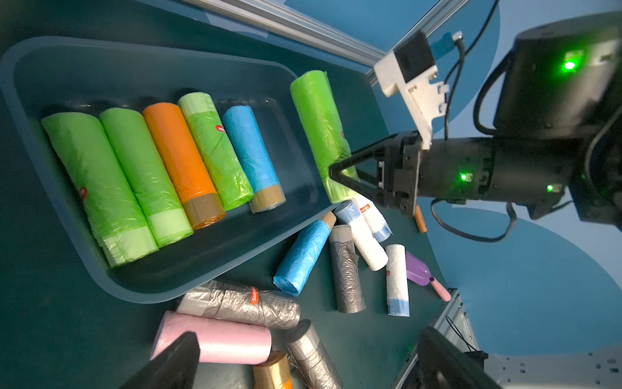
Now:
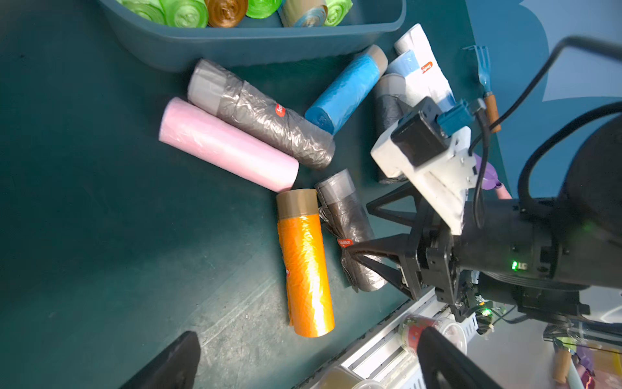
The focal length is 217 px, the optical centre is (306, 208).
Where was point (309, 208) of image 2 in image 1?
[283, 377]
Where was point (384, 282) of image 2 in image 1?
out of view
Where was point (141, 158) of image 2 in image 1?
[131, 369]
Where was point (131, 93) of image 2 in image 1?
[125, 309]
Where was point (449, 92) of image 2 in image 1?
[385, 225]
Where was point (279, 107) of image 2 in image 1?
[253, 296]
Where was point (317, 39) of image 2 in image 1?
[282, 236]
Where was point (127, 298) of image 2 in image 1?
out of view
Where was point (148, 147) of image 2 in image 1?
[138, 355]
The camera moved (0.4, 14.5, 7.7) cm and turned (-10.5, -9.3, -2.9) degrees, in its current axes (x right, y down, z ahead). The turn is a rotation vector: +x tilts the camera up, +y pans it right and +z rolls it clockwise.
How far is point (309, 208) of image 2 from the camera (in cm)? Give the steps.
Same point in image 1: (283, 377)
Lens distortion: small, but non-square pixels can throw off triangulation
Depth ≈ 23.3 cm
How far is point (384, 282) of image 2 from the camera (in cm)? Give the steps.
Same point in image 1: out of view, so can't triangulate
Depth ≈ 27.8 cm
